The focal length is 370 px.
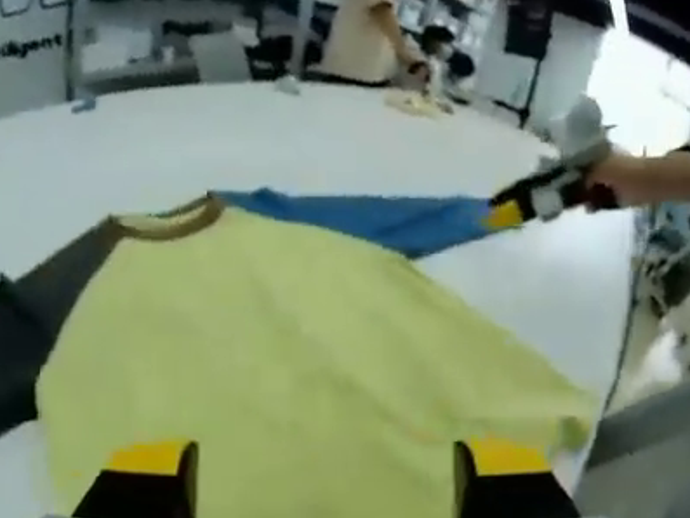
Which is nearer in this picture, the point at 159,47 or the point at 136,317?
the point at 136,317

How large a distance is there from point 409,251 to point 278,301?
16.6cm

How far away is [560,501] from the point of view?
0.066 metres

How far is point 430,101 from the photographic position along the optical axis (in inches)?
55.02

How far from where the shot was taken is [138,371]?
7.83 inches

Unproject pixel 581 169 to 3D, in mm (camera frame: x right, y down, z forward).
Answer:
(268, -105, 350)

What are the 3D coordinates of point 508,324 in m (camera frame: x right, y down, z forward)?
(0.159, 0.061, 0.330)

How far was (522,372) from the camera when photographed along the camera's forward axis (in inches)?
10.79

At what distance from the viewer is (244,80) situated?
1.910m

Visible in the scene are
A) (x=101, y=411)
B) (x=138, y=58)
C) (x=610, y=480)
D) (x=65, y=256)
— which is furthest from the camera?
(x=138, y=58)

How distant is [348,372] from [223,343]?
0.087m

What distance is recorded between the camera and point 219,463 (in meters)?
0.167

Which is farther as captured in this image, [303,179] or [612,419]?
[303,179]

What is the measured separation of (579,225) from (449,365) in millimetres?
578

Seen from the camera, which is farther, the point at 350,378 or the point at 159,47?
the point at 159,47

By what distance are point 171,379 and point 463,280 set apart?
293mm

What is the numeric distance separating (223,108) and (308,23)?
6.504ft

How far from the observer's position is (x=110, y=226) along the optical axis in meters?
0.307

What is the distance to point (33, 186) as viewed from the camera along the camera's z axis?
356 mm

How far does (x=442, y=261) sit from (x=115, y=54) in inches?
82.89

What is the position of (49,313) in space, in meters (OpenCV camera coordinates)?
(-0.222, 0.038, 0.211)

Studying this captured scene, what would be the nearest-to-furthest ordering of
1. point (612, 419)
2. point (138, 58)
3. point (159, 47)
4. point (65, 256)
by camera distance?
point (612, 419) → point (65, 256) → point (138, 58) → point (159, 47)

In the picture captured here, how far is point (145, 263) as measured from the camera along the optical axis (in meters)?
0.283
